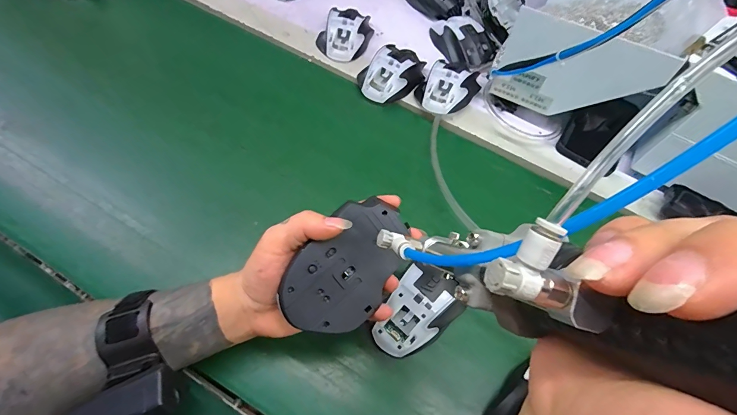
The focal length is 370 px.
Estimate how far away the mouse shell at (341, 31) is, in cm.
56.0
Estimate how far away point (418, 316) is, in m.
0.341
